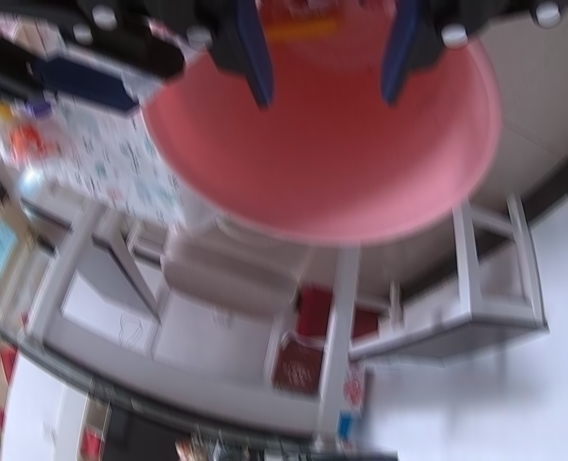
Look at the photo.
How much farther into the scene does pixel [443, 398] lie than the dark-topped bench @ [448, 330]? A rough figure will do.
318 mm
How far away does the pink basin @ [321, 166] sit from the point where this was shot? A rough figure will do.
284 mm
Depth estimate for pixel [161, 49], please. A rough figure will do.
110 mm
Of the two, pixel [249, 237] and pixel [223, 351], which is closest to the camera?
pixel [249, 237]
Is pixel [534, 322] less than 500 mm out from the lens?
no
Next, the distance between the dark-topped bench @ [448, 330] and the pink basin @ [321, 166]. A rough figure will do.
626 mm
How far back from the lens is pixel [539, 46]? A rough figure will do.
455 mm
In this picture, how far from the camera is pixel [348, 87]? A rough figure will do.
301 mm
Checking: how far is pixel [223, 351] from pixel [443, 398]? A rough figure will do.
1146 mm
